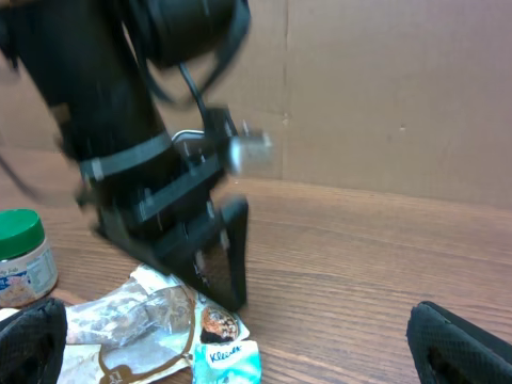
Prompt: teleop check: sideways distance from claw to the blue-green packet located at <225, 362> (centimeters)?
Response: 1.6 cm to the left.

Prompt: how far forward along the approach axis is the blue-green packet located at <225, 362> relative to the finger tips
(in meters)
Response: About 0.114 m.

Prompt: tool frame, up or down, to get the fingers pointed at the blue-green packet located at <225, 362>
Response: Down.

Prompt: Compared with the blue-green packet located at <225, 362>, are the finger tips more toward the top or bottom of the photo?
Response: Top.

